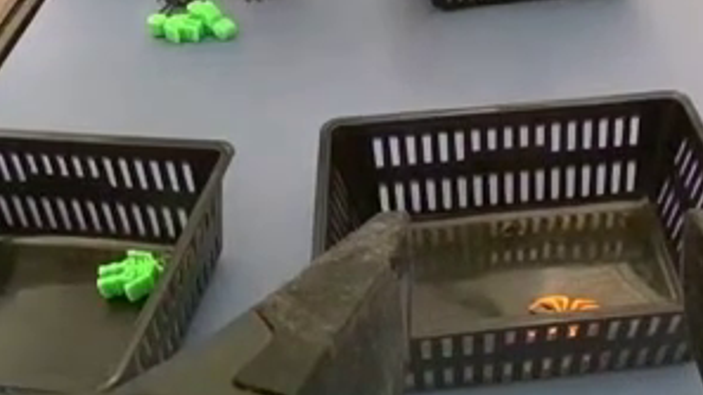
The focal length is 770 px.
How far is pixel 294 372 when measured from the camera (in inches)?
2.57

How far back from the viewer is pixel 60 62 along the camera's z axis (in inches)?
18.87

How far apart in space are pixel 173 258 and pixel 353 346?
0.229 m

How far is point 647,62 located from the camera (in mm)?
411

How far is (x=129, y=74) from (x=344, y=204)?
0.205 metres

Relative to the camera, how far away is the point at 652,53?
418 mm

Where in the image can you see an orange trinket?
(562, 303)

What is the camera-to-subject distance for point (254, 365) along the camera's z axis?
0.221ft

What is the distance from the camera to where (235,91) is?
0.440m

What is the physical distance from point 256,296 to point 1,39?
0.279 metres

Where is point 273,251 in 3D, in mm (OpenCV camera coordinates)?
(-33, 23, 350)

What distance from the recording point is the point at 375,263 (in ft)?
0.284

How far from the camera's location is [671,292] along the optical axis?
0.983 ft

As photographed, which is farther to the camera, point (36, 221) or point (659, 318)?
point (36, 221)

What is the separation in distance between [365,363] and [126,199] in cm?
28.1

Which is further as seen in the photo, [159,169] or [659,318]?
[159,169]

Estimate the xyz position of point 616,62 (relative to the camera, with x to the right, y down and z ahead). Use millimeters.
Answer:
(149, -76, 415)

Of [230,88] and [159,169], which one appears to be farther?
[230,88]
